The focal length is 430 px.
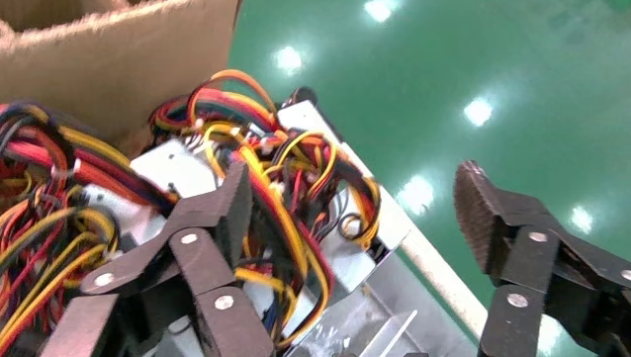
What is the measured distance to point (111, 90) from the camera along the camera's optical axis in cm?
33.8

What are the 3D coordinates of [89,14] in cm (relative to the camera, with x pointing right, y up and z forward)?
(-18.5, 13.4, 34.9)

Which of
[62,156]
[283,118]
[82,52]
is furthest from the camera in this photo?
[283,118]

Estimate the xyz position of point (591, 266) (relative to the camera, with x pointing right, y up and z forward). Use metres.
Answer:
(0.065, -0.021, 0.099)

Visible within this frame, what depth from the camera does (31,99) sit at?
29.0 cm

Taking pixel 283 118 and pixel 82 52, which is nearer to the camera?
pixel 82 52

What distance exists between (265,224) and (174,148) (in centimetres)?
11.3

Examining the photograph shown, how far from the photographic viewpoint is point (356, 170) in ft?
0.909

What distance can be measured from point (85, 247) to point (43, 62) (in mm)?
137

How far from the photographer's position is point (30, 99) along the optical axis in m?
0.289

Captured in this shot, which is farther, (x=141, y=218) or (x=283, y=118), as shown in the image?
(x=283, y=118)

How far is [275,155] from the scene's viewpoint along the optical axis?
0.254 metres

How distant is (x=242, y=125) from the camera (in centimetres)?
32.1

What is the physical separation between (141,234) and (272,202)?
85 mm

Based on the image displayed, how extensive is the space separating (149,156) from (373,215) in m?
0.159

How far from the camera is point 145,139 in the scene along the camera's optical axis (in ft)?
1.356

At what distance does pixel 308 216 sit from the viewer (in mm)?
257

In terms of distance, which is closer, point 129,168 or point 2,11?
point 129,168

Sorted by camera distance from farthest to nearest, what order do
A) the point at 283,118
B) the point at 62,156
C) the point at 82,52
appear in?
the point at 283,118 > the point at 82,52 > the point at 62,156

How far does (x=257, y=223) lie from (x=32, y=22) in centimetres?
27.4

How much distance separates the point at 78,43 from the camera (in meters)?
0.283

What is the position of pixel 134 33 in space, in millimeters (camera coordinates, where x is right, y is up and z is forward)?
(-132, 106, 311)

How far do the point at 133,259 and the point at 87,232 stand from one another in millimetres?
129
